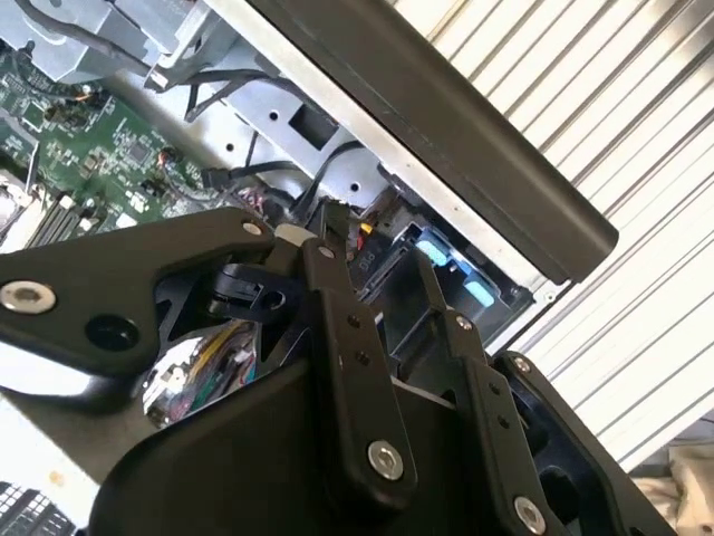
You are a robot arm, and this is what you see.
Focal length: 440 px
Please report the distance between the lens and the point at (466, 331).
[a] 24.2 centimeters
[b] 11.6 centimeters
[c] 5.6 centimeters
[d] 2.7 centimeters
b
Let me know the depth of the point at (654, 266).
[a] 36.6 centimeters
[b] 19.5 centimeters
a
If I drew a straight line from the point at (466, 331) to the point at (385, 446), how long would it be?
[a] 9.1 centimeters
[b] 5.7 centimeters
b
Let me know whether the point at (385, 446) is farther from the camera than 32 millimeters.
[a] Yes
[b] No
a
